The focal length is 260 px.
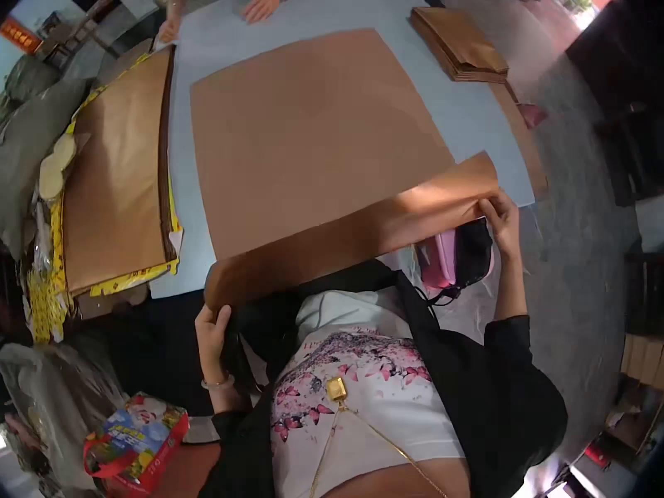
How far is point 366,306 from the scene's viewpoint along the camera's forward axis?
44.5cm

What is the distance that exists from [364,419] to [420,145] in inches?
17.55

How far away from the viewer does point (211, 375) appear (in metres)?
0.38

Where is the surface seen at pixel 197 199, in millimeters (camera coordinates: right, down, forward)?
(-266, -100, 451)

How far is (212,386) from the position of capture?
377 millimetres

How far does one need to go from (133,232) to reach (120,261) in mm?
90

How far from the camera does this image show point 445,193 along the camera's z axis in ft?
0.96

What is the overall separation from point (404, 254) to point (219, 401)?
82.0cm

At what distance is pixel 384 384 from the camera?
0.719 ft

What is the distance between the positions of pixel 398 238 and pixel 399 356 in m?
0.18

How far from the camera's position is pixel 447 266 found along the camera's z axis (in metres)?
0.78

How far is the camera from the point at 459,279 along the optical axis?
0.77 meters

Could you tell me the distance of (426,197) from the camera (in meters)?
0.30

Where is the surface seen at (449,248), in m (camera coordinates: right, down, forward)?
(0.392, -0.002, 0.784)

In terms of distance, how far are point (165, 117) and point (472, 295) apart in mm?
1246

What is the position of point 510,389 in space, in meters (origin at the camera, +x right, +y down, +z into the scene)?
(0.354, 0.268, 0.347)

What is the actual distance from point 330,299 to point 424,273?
2.013 feet

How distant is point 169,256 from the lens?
1.460 feet
